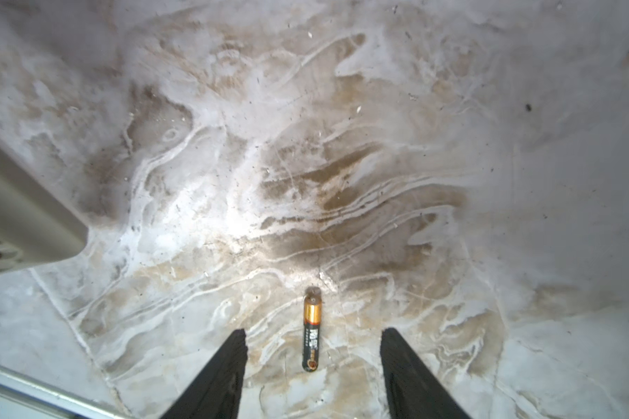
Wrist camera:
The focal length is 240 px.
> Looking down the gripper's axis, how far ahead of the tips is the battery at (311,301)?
The battery at (311,301) is 0.036 m ahead.
